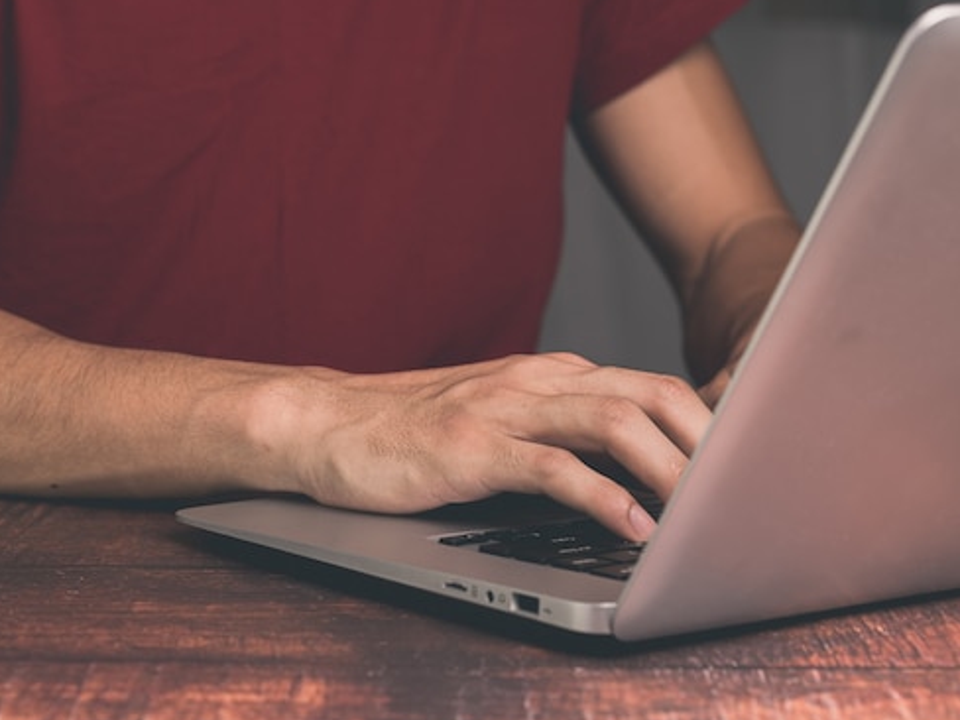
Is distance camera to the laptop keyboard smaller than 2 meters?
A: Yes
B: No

A

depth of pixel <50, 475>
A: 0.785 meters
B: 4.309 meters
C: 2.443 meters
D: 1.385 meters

D

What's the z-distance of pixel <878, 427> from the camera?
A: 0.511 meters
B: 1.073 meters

B

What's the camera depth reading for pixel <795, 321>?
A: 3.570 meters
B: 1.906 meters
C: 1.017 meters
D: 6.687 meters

C

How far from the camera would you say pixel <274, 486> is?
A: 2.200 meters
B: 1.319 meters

B

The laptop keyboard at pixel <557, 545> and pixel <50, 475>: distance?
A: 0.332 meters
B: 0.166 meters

A

